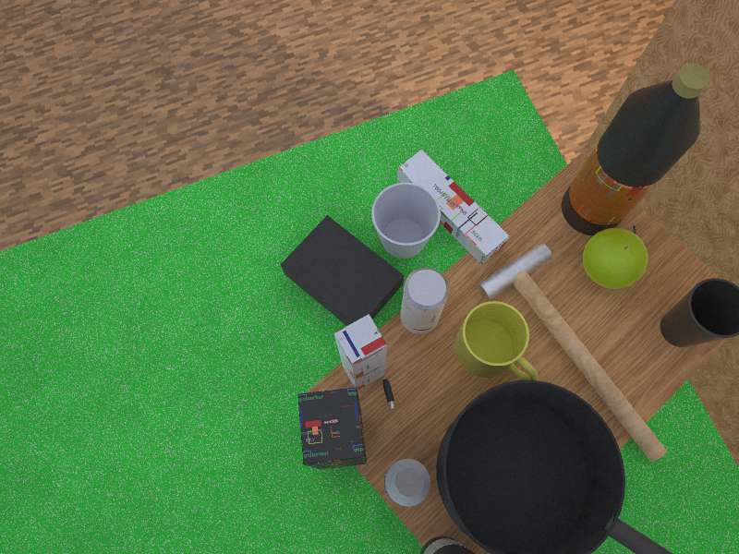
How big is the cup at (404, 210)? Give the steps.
True size ≈ 9.5 cm
Edges: (393, 185), (421, 248)
Size in the image = √((421 - 393)² + (248 - 185)²) = 69 px
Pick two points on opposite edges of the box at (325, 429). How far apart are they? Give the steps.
True size ≈ 6.1 cm
Edges: (301, 432), (362, 425)
Size in the image = √((362 - 301)² + (432 - 425)²) = 61 px
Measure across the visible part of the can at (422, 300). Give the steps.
True size ≈ 4.8 cm
Edges: (404, 294), (442, 307)
Size in the image = √((442 - 404)² + (307 - 294)²) = 40 px
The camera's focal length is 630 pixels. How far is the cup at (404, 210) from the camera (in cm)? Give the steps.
Depth = focal length · true size / size in the image = 630 · 9.5 / 69 = 86.7 cm
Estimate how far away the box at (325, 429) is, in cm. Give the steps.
Depth = focal length · true size / size in the image = 630 · 6.1 / 61 = 63.0 cm
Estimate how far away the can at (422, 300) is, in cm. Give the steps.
Depth = focal length · true size / size in the image = 630 · 4.8 / 40 = 75.6 cm
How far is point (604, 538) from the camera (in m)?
0.667
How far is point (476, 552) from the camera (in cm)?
77.0
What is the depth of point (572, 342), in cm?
82.6
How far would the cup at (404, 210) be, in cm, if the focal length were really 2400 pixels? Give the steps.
Depth = focal length · true size / size in the image = 2400 · 9.5 / 69 = 330.4 cm
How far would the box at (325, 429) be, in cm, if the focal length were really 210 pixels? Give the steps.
Depth = focal length · true size / size in the image = 210 · 6.1 / 61 = 21.0 cm
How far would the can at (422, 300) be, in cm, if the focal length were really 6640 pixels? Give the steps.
Depth = focal length · true size / size in the image = 6640 · 4.8 / 40 = 796.8 cm
